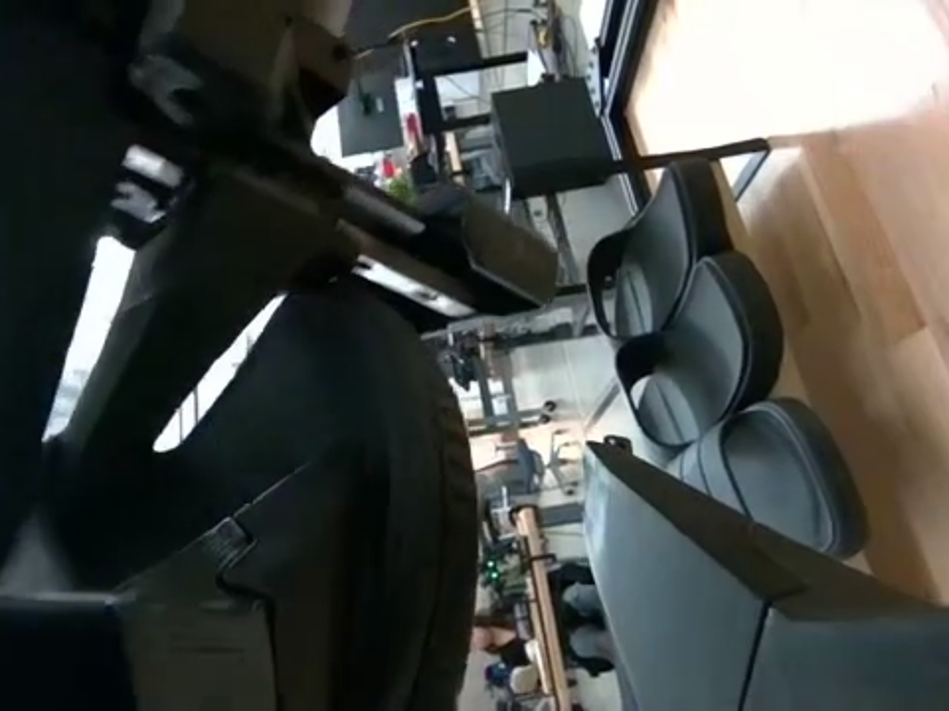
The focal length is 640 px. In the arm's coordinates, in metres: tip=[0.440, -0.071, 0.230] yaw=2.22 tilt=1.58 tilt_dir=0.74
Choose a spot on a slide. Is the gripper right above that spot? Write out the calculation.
Slide: pixel (718, 346)
Going straight down, the gripper lands: right of the picture
Gap right in the picture: about 0.126 m, after correcting for the viewing angle (in raw pixels, the point is left of the landing spot)
Gap up in the picture: about -0.282 m
Picture right, in the arm's axes = (cos(yaw), sin(yaw)) = (cos(2.22), sin(2.22)) = (-0.605, 0.797)
Picture up, in the arm's axes = (-sin(yaw), cos(yaw)) = (-0.797, -0.605)
Move = gap right * picture right + gap up * picture up = 0.126 * (-0.605, 0.797) + (-0.282) * (-0.797, -0.605) = (0.149, 0.271) m
New position = tip + move = (0.440, -0.071) + (0.149, 0.271) = (0.589, 0.200) m
Length of the move = sqrt(0.149^2 + 0.271^2) = 0.309 m
Lined up (within 0.02 m)? 0.309 >= 0.02, so no
